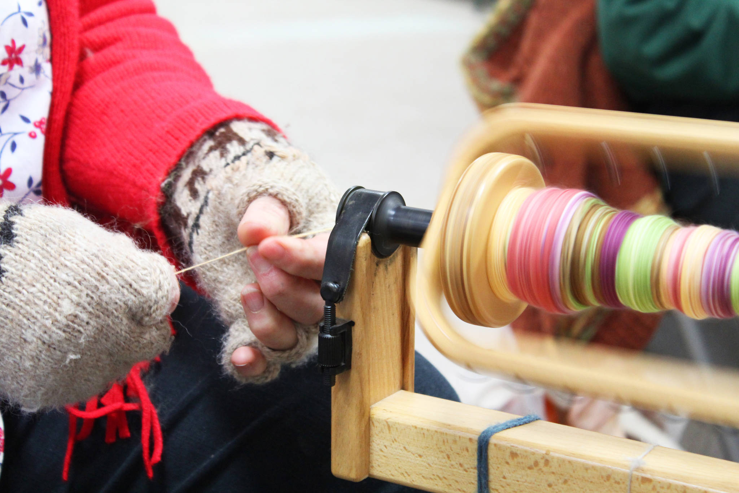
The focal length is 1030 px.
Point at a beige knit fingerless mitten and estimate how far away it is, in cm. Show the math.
Position in the image: (223, 209)
Edges: (239, 120), (250, 380)
Apparent span = √((250 - 239)² + (380 - 120)²) = 260 px
Real span ≈ 15.6 cm
Depth = focal length × real span / apparent span = 1030 × 15.6 / 260 = 61.8 cm
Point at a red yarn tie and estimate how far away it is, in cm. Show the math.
Position in the image: (119, 418)
Edges: (67, 439), (153, 405)
Apparent span = √((153 - 67)² + (439 - 405)²) = 92 px
Real span ≈ 5.4 cm
Depth = focal length × real span / apparent span = 1030 × 5.4 / 92 = 60.5 cm
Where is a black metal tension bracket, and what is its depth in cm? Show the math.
Position in the image: (341, 262)
Edges: (324, 383), (387, 192)
Apparent span = √((387 - 324)² + (383 - 192)²) = 201 px
Real span ≈ 10.4 cm
Depth = focal length × real span / apparent span = 1030 × 10.4 / 201 = 53.3 cm
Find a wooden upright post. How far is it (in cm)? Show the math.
Position in the image: (371, 353)
Edges: (349, 478), (397, 249)
Apparent span = √((397 - 349)² + (478 - 249)²) = 234 px
Real span ≈ 12.3 cm
Depth = focal length × real span / apparent span = 1030 × 12.3 / 234 = 54.1 cm
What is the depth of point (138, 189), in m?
0.645
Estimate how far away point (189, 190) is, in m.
0.625
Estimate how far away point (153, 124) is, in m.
0.651
